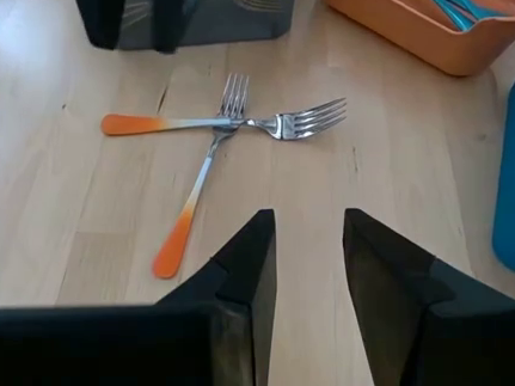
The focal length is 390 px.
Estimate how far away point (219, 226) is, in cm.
28.4
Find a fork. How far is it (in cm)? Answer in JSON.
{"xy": [290, 127], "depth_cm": 31.6}
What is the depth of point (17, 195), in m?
0.30
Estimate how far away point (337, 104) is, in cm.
33.0
